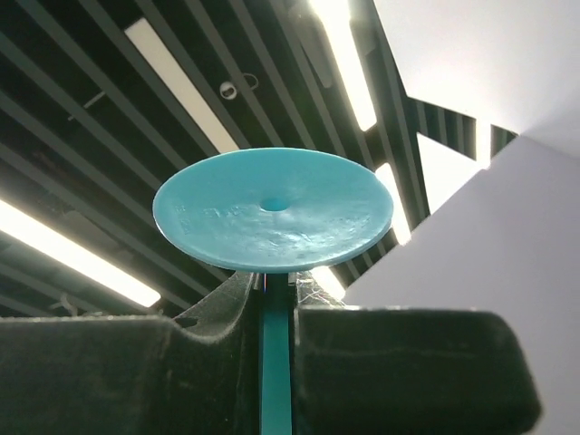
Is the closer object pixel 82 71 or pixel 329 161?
pixel 329 161

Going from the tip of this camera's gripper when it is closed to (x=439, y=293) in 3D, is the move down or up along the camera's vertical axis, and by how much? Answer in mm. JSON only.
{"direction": "down", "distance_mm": 129}

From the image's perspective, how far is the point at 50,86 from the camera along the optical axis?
4.253ft

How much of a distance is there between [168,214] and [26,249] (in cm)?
201.3

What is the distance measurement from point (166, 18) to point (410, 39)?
103.6cm

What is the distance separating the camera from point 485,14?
1.902ft

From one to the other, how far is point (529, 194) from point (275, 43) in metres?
1.35

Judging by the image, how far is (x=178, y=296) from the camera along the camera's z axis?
2.27m

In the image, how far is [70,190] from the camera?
157.1 centimetres

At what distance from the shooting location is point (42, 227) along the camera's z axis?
155.3cm

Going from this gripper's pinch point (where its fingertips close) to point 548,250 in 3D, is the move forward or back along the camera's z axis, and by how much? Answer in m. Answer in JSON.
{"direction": "forward", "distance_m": 0.463}

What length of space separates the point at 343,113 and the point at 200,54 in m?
0.88

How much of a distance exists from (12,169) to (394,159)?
213.3cm

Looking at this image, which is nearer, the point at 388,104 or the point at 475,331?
the point at 475,331

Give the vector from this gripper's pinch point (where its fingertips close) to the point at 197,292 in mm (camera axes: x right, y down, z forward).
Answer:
(-661, 497, 2219)

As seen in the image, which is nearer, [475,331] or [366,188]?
[475,331]

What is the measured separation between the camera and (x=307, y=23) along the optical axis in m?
1.64

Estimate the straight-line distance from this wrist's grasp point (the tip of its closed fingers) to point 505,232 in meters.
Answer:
0.65

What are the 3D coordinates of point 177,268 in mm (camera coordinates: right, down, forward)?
(-717, 322, 2132)

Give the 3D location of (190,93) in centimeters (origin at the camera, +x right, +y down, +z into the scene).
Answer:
(-46.1, -52.7, 154.4)

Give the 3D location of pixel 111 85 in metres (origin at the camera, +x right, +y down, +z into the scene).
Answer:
(-0.732, -0.509, 1.390)

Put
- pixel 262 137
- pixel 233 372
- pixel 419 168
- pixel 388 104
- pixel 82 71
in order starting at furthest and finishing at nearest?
pixel 419 168 > pixel 388 104 > pixel 262 137 > pixel 82 71 > pixel 233 372

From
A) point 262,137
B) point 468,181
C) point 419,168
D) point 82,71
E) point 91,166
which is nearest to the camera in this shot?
point 468,181

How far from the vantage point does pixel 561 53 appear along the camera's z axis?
1.768 feet

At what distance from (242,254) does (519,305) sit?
647mm

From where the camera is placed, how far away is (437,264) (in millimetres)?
694

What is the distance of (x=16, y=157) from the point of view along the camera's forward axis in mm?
1396
